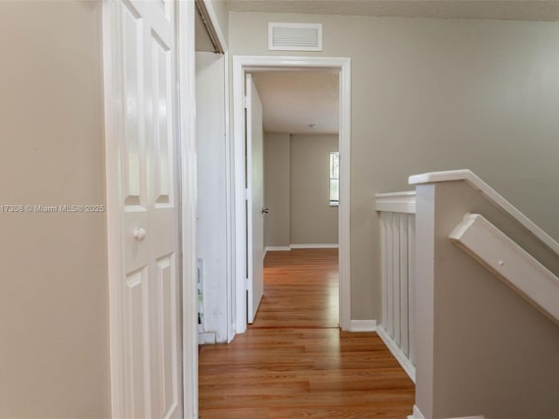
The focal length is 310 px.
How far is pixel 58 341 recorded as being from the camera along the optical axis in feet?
2.21

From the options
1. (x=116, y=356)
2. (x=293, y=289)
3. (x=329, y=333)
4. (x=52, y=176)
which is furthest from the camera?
(x=293, y=289)

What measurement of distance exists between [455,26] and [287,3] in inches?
53.6

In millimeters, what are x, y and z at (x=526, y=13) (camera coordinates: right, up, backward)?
(1929, 1535, -2324)

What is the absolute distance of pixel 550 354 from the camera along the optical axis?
1255 millimetres

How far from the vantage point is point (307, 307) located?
291 centimetres

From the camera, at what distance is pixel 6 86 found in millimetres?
547

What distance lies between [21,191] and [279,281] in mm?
3476

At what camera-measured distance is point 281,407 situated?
1.53 m

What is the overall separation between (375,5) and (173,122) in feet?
6.20

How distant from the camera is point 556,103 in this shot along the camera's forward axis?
2.43 metres

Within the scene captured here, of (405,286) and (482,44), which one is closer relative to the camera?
(405,286)

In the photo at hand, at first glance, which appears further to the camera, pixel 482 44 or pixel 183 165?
pixel 482 44

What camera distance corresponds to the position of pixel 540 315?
1.24 metres

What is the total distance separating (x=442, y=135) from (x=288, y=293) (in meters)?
2.16

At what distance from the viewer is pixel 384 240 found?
2.27 m

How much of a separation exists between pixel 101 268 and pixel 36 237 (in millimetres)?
227

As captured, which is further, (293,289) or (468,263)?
(293,289)

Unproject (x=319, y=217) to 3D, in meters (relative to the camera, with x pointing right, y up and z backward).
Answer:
(0.88, -0.17, -6.59)

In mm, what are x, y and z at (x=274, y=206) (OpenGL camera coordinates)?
(-90, 60, -6331)

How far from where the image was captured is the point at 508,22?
241 cm

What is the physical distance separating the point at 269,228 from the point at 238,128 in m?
4.10

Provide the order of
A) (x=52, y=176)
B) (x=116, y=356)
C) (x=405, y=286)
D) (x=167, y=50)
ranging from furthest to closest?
(x=405, y=286) > (x=167, y=50) > (x=116, y=356) > (x=52, y=176)
